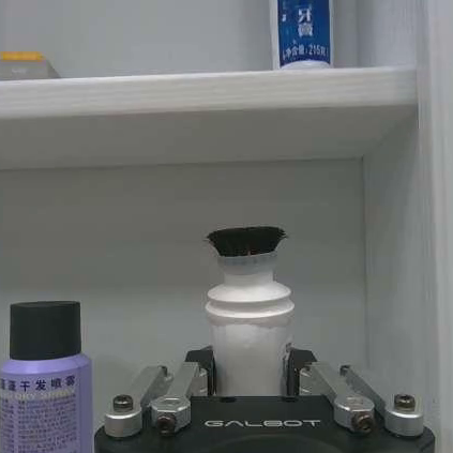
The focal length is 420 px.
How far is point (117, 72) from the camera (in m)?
0.273
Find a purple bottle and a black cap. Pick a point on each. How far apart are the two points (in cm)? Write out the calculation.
Purple bottle: pixel (46, 377), depth ≈ 20.0 cm
Black cap: pixel (44, 327), depth ≈ 20.4 cm
Gap in the image plane ≈ 2.4 cm
Depth gap = 20.4 − 20.0 = 0.4 cm
Straight-line distance = √(gap in the image plane² + depth gap²) = √(2.4² + 0.4²) = 2.4 cm
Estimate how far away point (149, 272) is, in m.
0.278
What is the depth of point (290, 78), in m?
0.182
